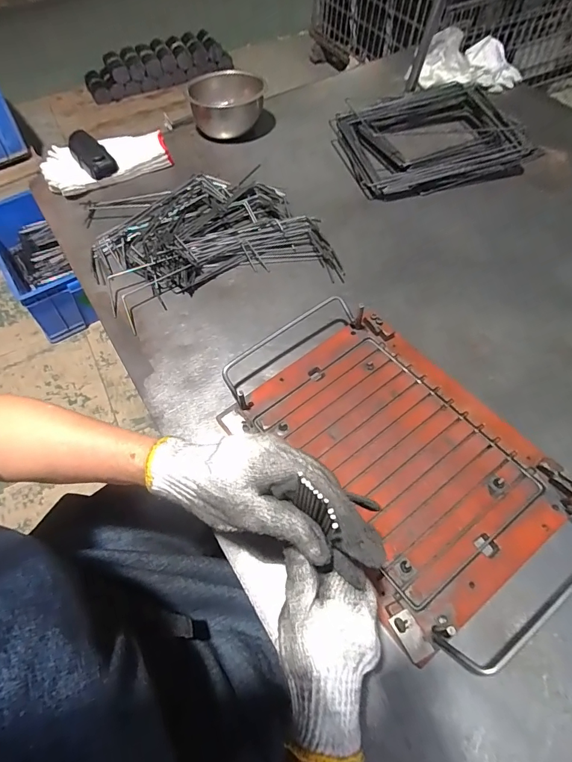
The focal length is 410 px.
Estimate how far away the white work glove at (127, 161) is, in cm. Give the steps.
Endpoints: (42, 176), (172, 156)
Actual size ≈ 23.5 cm
Size in the image = √((172 - 42)² + (176 - 156)²) = 132 px
Distance from the camera = focal length × actual size / size in the image = 410 × 23.5 / 132 = 73.0 cm
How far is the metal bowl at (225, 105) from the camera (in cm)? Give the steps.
Endpoints: (187, 94), (264, 94)
Actual size ≈ 14.8 cm
Size in the image = 264 - 187 = 77 px
Distance from the camera = focal length × actual size / size in the image = 410 × 14.8 / 77 = 78.8 cm
